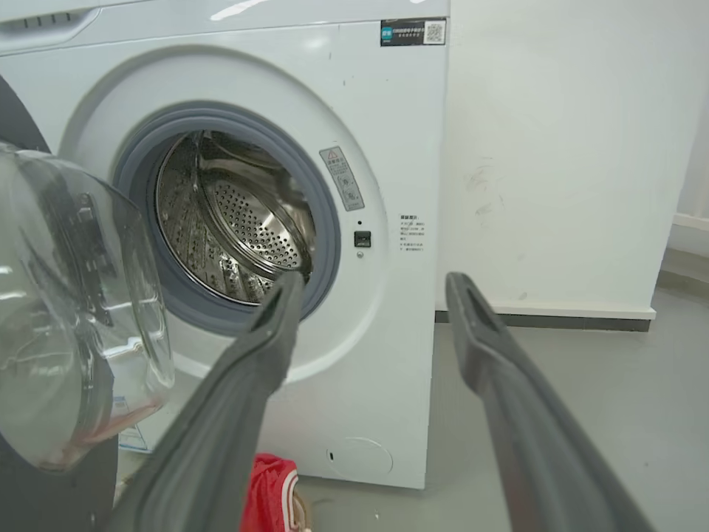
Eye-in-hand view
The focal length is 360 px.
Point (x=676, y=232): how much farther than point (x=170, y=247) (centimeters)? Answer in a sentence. Depth difference is 67.2 cm.
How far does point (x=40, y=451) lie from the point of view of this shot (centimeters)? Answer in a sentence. The depth is 28.7 cm.
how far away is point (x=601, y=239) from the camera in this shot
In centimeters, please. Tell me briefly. Around 97.8 cm.
